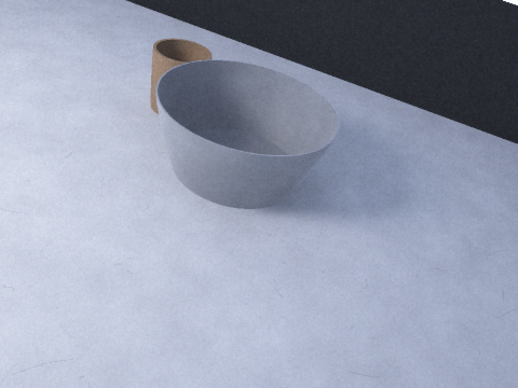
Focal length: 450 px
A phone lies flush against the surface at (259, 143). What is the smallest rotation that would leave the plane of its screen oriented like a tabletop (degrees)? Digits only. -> 1
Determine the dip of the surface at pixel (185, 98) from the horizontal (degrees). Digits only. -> 74
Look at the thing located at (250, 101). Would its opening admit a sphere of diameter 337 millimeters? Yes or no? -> no
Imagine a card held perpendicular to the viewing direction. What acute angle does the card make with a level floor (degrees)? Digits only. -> 52
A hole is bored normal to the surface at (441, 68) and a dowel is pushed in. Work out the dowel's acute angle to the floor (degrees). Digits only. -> 0
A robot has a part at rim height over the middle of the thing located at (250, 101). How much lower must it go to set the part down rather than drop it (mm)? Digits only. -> 95
